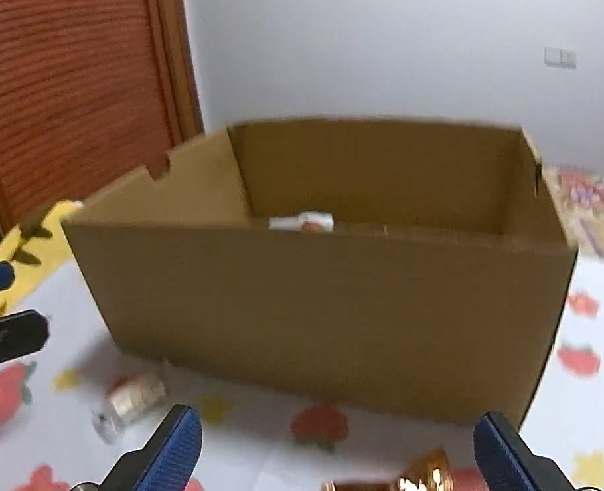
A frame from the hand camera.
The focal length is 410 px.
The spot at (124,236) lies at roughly 224 mm from the camera.
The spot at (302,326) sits 209 mm from the camera.
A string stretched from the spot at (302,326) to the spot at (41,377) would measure 251 mm.
